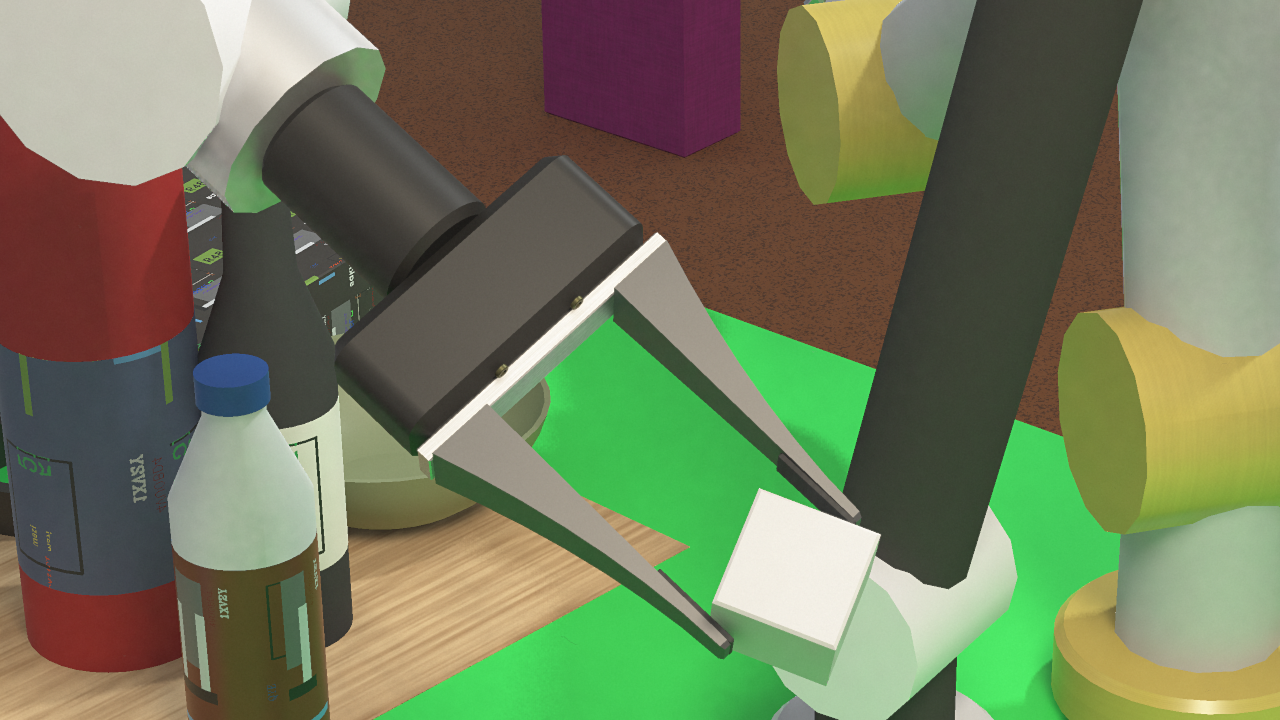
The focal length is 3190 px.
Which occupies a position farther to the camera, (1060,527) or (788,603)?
(1060,527)

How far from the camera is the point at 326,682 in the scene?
4.382 ft

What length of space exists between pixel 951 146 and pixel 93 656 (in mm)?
493

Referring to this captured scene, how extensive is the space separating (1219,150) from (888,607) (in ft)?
0.738

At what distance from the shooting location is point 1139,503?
1.284m

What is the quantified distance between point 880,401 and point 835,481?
36.1 cm

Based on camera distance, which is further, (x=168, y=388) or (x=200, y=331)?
(x=200, y=331)

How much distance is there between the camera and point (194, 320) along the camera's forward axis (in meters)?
1.391

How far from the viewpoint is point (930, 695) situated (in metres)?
1.270

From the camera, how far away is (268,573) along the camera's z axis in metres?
1.282

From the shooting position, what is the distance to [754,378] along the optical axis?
1.667m

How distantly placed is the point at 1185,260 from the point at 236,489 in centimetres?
39.0

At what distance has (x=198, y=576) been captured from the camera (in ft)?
4.217

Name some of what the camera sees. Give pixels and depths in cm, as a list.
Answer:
- bottle [246, 557]: 127.6 cm

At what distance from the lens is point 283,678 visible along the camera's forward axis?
1306 millimetres

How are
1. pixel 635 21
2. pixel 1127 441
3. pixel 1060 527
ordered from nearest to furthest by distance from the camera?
pixel 1127 441, pixel 1060 527, pixel 635 21

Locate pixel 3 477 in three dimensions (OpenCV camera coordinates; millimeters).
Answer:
(-316, 58, 1583)

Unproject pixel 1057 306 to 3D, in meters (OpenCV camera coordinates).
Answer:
(0.472, -0.060, 3.604)
